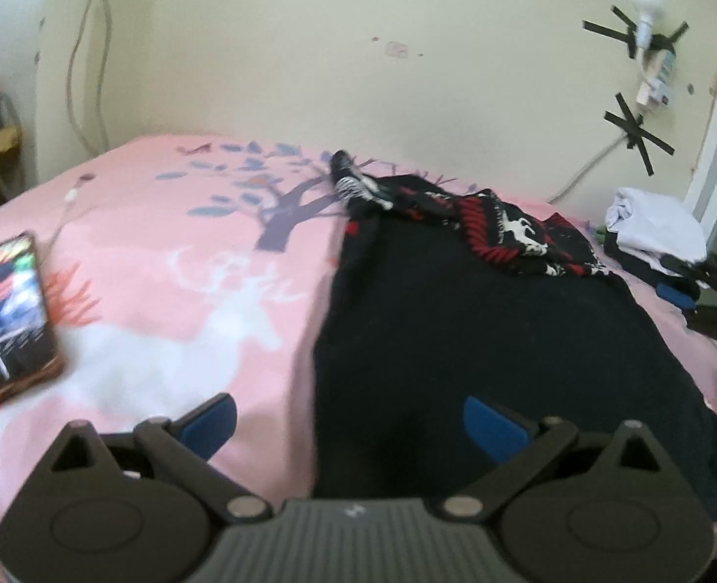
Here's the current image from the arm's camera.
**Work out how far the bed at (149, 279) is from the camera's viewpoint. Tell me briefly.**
I'd say 21.1 centimeters.

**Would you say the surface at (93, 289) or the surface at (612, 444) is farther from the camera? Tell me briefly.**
The farther one is the surface at (93, 289).

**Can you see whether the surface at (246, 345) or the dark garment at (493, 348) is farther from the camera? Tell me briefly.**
It's the dark garment at (493, 348).

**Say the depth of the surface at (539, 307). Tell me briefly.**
27.6 centimeters, roughly.

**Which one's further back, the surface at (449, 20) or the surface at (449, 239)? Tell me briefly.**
My answer is the surface at (449, 20).

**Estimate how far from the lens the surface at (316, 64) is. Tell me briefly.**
Roughly 53.1 centimeters from the viewpoint.

